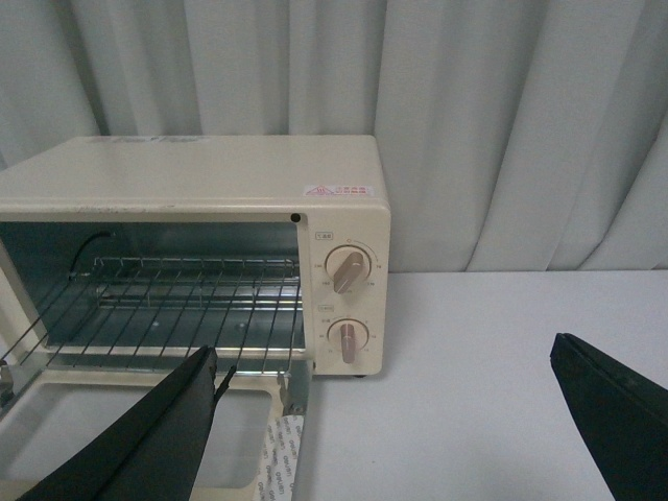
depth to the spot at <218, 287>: 18.9 inches.
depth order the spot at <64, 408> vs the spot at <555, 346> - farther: The spot at <64, 408>.
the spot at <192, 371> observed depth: 3.4 inches.
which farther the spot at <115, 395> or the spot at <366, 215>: The spot at <115, 395>.
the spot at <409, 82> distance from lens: 17.4 inches.
